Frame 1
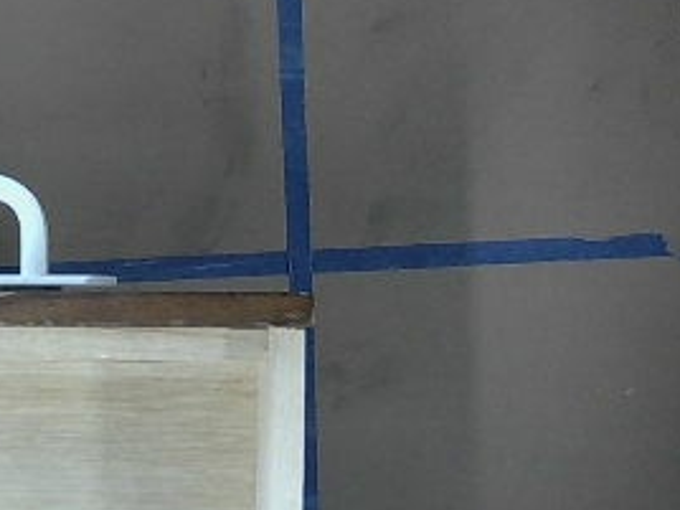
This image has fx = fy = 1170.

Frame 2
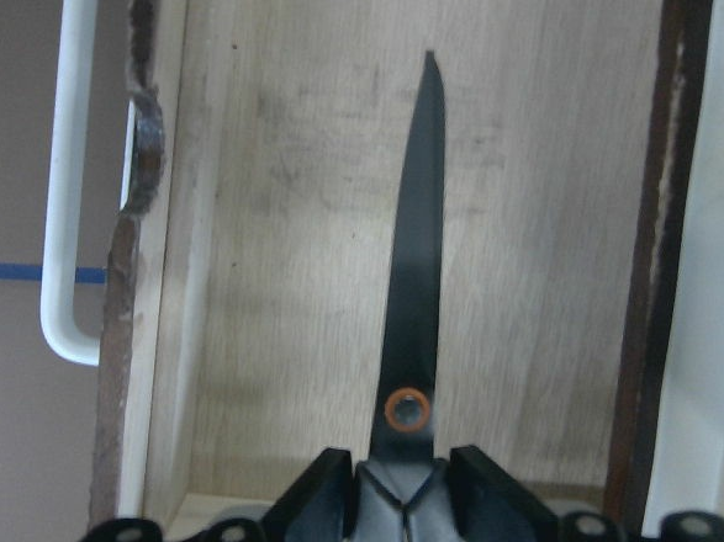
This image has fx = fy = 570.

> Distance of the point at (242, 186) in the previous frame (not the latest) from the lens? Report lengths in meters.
approx. 0.492 metres
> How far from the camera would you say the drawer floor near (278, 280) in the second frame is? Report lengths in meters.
approx. 0.264 metres
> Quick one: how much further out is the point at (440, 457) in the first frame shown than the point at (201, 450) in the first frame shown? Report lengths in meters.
approx. 0.133 metres
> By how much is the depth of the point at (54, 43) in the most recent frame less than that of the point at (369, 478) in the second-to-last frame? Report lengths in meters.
0.170 metres
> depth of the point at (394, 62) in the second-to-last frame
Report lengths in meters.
approx. 0.497 metres
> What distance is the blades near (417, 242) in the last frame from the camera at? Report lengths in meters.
approx. 0.138 metres
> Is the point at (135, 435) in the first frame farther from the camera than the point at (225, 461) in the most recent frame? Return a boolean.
true
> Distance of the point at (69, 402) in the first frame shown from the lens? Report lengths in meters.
approx. 0.376 metres
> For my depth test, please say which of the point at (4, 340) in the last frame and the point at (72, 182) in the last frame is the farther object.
the point at (4, 340) in the last frame
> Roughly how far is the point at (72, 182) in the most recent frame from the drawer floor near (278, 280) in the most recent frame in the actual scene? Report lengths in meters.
approx. 0.094 metres
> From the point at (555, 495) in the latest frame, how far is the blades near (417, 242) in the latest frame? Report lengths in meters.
approx. 0.205 metres
